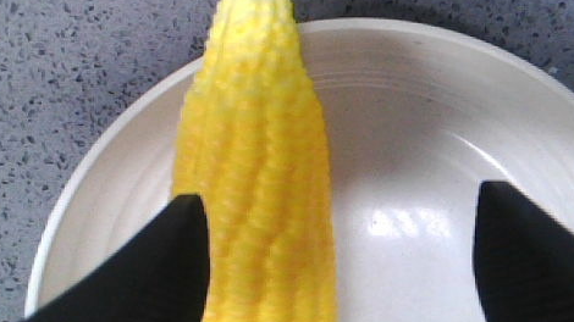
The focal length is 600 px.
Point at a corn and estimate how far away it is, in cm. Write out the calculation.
Pixel: (250, 140)
Endpoints: (173, 182), (329, 174)
Size in pixels = √((329 - 173)² + (182 - 174)²) = 156 px
Actual size ≈ 4.1 cm
Distance = focal length · actual size / size in pixels = 600 · 4.1 / 156 = 15.8 cm
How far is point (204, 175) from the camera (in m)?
0.154
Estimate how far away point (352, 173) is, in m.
0.199
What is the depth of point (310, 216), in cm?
15.8
